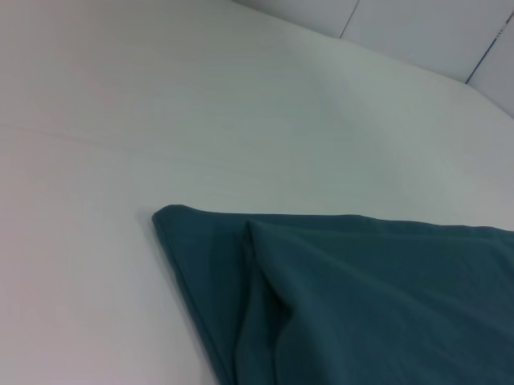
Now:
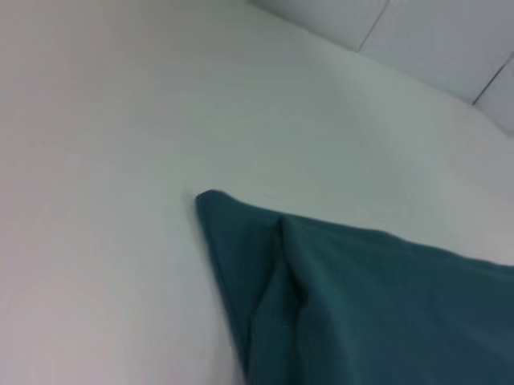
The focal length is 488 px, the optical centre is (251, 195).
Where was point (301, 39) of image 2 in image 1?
[278, 29]
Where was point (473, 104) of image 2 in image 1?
[466, 82]
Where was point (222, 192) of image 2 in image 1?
[182, 206]
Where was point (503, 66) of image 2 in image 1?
[493, 41]
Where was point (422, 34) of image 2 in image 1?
[406, 13]
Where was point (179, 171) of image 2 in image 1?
[131, 188]
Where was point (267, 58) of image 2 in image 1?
[239, 52]
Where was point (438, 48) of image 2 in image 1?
[423, 27]
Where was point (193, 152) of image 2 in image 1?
[149, 164]
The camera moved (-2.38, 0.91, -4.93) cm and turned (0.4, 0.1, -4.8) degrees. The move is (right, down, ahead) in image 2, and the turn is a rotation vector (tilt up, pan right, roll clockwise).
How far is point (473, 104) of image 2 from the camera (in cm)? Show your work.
Match in image 1: (466, 82)
Lens distortion: small
Corrected for the turn = (466, 82) rotated by (-0.4, -0.1, 4.8) degrees = (473, 104)
Parallax in x = 473 - 473 = 0 px, too small to triangulate
Estimated depth: about 124.9 cm
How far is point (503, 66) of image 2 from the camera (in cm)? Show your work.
Match in image 1: (493, 41)
Lens distortion: small
Corrected for the turn = (493, 41) rotated by (-0.4, -0.1, 4.8) degrees = (503, 66)
Parallax in x = 503 - 503 = 0 px, too small to triangulate
Estimated depth: about 119.6 cm
